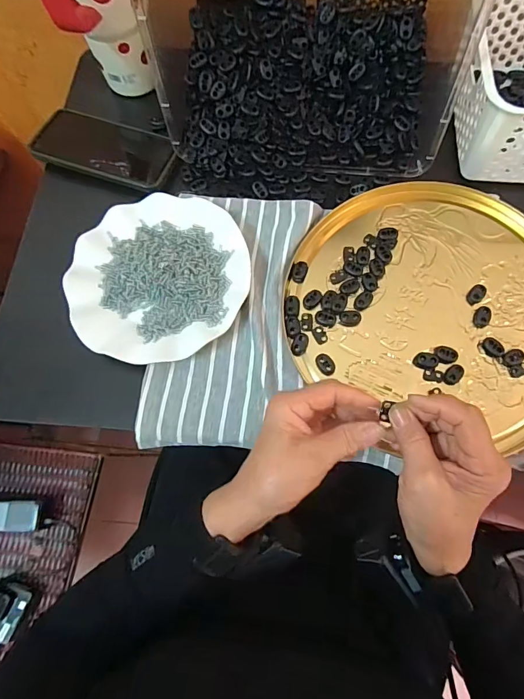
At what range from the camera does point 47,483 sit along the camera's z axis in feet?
2.712

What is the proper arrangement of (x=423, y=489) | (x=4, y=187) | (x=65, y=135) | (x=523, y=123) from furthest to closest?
(x=4, y=187)
(x=65, y=135)
(x=523, y=123)
(x=423, y=489)

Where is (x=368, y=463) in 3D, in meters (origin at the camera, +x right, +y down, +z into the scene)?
(0.104, 0.107, 0.381)

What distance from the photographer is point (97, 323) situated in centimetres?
41.5

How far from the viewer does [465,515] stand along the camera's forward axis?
0.266 m

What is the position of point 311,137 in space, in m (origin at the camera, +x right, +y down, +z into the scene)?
(0.060, -0.248, 0.459)

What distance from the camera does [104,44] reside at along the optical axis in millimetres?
456

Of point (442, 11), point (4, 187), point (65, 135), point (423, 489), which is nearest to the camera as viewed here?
point (423, 489)

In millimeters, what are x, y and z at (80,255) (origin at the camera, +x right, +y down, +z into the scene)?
(-185, -100, 433)

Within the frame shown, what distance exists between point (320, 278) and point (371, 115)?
206 millimetres

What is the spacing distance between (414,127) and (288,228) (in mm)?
195

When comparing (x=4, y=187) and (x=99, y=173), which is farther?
(x=4, y=187)

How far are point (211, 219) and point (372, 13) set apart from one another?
289mm

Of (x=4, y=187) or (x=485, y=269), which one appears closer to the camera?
(x=485, y=269)

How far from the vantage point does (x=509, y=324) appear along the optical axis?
0.392 metres

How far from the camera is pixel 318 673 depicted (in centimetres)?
33.5

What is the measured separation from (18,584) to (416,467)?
31.50 inches

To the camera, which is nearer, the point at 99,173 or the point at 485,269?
the point at 485,269

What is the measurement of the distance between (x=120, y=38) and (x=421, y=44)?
0.333m

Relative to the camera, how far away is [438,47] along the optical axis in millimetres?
439

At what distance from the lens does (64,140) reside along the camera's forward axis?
0.511m

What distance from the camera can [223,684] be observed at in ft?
1.055

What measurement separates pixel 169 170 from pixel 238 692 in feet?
1.676
